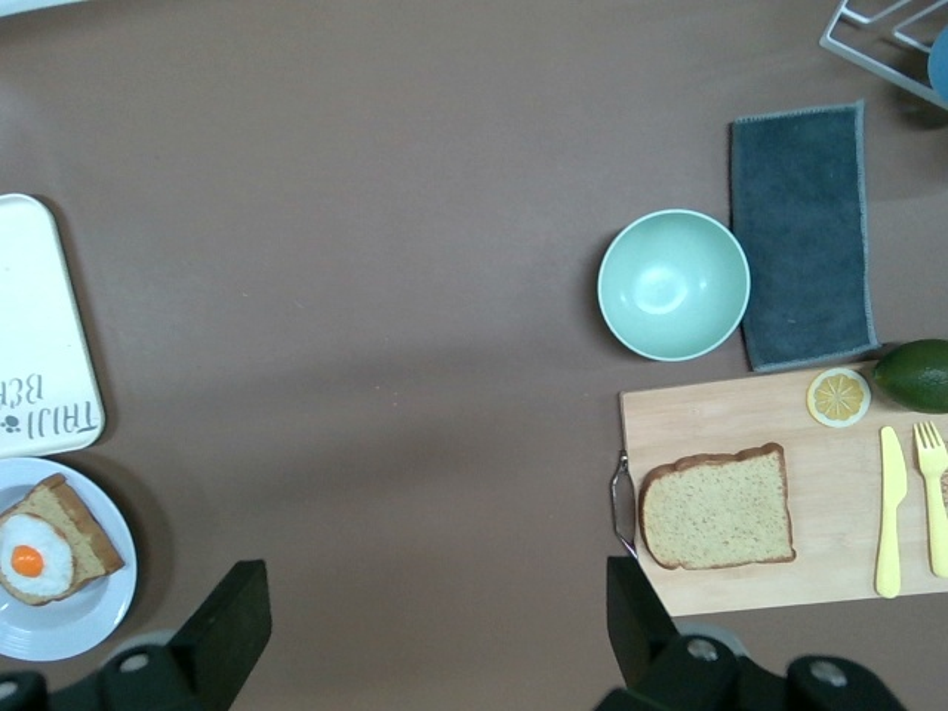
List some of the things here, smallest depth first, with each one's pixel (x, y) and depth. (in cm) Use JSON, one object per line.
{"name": "green avocado", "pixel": [914, 374], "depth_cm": 49.1}
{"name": "white dish rack", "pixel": [892, 40], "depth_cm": 52.2}
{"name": "blue cloth", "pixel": [799, 206], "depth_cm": 53.8}
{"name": "mint green bowl", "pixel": [673, 285], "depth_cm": 54.6}
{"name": "lemon half", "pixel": [837, 397], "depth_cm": 54.7}
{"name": "bread slice", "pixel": [705, 510], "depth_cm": 55.3}
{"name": "wooden cutting board", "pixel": [834, 476], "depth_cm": 55.9}
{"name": "bread slice", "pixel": [54, 501], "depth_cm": 56.0}
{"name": "yellow knife", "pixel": [888, 571], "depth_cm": 56.2}
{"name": "fried egg", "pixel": [36, 559], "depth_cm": 57.1}
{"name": "white plate", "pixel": [73, 625], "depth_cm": 59.5}
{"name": "white tray", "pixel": [49, 396], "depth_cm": 59.8}

